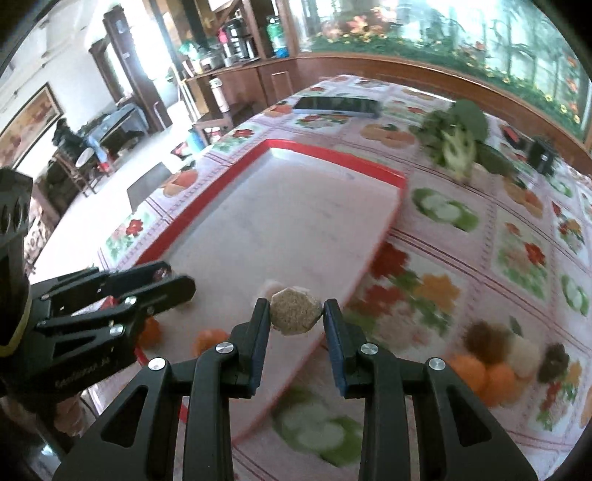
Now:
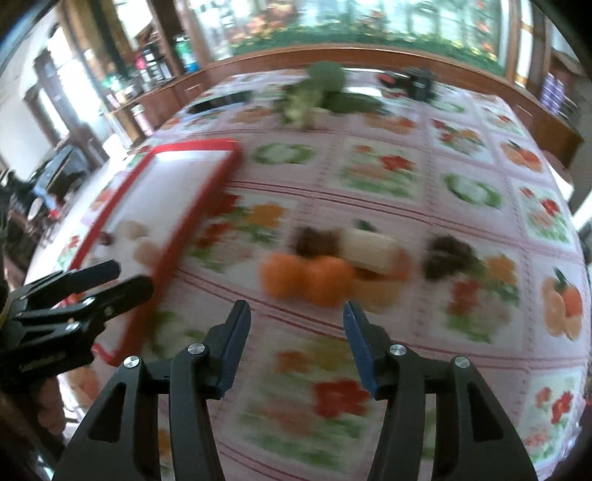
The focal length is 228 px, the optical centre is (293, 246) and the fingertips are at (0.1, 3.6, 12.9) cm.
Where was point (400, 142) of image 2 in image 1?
[534, 227]
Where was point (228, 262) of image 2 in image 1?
[397, 344]
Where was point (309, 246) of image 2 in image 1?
[484, 346]
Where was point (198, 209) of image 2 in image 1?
[372, 263]
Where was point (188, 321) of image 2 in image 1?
[332, 406]
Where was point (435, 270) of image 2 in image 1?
[547, 374]
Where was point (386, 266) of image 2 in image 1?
[527, 373]
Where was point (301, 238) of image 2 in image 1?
[475, 333]
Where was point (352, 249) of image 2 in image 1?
[515, 356]
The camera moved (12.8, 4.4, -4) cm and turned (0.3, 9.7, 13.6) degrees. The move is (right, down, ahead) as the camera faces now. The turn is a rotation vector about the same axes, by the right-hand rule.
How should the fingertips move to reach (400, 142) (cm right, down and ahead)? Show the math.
Match in image 1: (534, 227)
Lens distortion: too large to triangulate
Depth ≈ 25.3 cm
Right of the camera ≈ 13.9 cm
Down from the camera ≈ -13.7 cm
Offset = (right, down, depth) − fingertips = (13.9, -13.7, 25.3) − (0.1, 3.6, 12.9) = (13.8, -17.3, 12.4) cm
Would closing now pinch that exact spot? no
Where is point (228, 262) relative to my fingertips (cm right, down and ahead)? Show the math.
Match in image 1: (397, 344)
Lens distortion: too large to triangulate
Depth ≈ 20.3 cm
Right of the camera ≈ -6.0 cm
Down from the camera ≈ 1.5 cm
Offset = (right, down, depth) − fingertips = (-6.0, 1.5, 20.3) − (0.1, 3.6, 12.9) = (-6.1, -2.1, 7.4) cm
Would closing now pinch that exact spot? no
